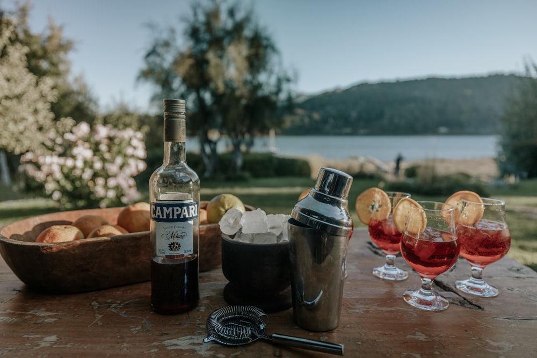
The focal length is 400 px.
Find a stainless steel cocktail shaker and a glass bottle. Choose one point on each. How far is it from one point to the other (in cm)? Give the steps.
Stainless steel cocktail shaker: pixel (320, 251), depth ≈ 51.3 cm
Glass bottle: pixel (173, 220), depth ≈ 54.2 cm
Gap across the image ≈ 19.7 cm
Depth gap = 54.2 - 51.3 = 2.9 cm
Distance = sqrt(gap across the image^2 + depth gap^2) = sqrt(19.7^2 + 2.9^2) = 19.9 cm
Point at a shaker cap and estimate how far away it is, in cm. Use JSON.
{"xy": [327, 203], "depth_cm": 52.2}
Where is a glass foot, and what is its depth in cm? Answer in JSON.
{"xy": [426, 300], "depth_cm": 62.2}
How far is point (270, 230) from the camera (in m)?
0.589
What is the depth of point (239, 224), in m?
0.592
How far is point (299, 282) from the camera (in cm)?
53.5
